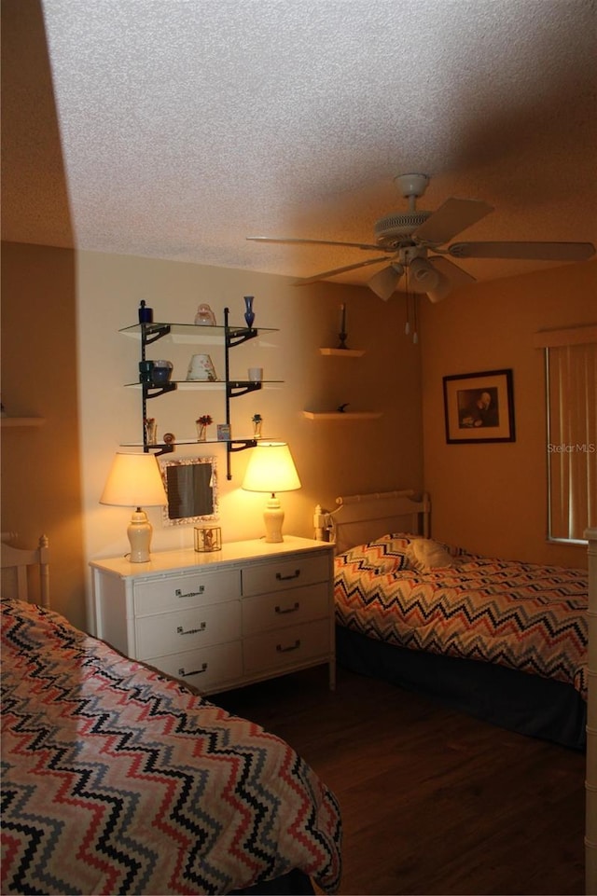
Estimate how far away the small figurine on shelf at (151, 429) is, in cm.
381.6
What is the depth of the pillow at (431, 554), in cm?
427.7
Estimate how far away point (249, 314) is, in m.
3.977
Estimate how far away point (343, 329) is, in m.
4.660
